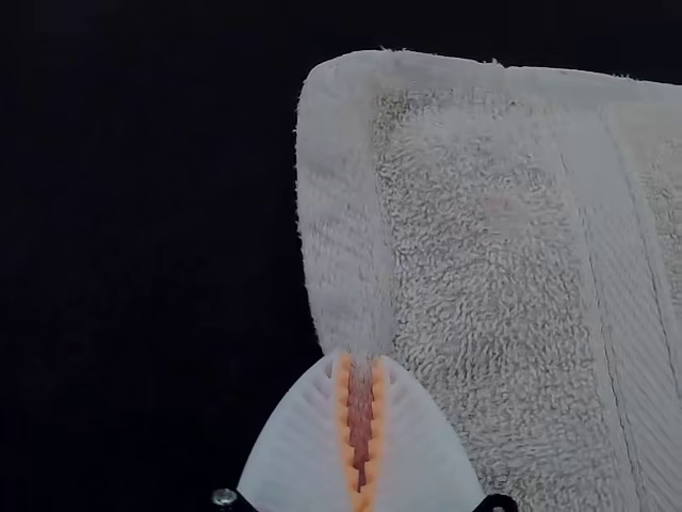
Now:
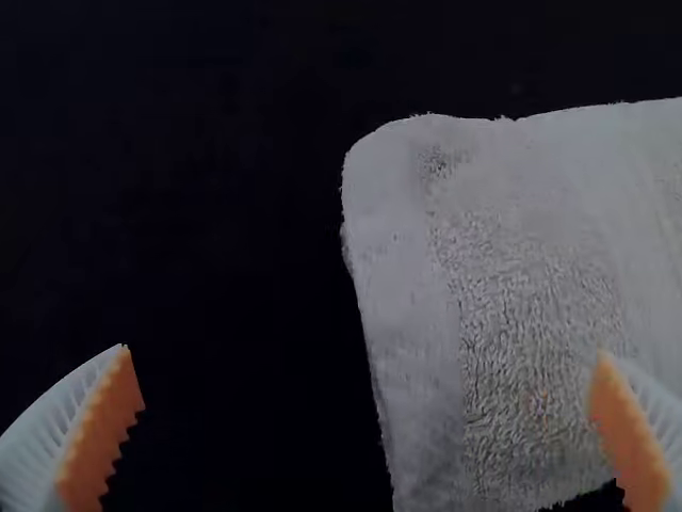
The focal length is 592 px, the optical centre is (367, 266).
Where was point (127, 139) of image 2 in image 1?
out of view
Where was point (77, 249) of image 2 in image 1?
out of view
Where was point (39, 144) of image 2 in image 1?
out of view
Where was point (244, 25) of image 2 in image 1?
out of view
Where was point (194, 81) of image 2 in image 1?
out of view
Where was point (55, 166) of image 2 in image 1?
out of view
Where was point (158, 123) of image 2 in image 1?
out of view
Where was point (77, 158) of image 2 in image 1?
out of view
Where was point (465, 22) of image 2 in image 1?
out of view
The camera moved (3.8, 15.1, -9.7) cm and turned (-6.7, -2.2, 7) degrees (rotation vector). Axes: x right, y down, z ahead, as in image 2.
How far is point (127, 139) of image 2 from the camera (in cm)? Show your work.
In image 1: out of view, so can't triangulate
Depth by eye ≈ 18.4 cm
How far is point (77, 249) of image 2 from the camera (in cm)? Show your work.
In image 1: out of view, so can't triangulate
Depth by eye ≈ 17.2 cm
